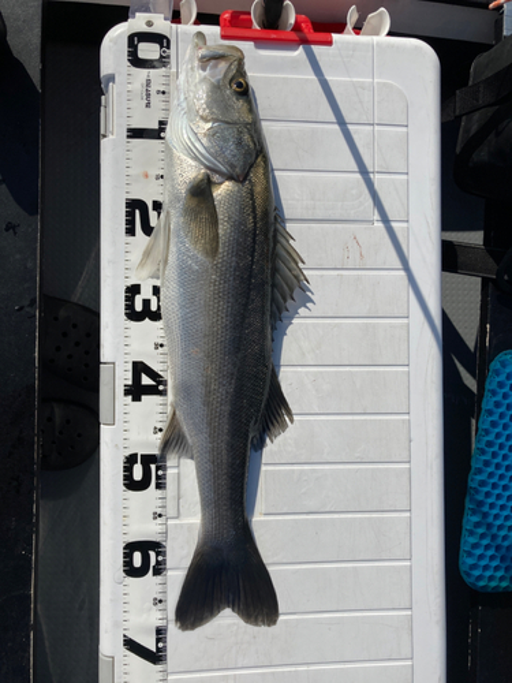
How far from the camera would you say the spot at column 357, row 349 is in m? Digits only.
0.853

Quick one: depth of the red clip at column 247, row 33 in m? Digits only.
0.827

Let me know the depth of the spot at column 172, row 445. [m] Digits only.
0.787

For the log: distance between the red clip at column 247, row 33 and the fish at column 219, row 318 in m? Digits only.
0.369

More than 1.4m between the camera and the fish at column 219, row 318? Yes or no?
No.

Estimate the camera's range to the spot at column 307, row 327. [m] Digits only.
0.848

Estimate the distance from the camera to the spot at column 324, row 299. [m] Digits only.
0.851

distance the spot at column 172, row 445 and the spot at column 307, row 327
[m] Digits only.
0.226

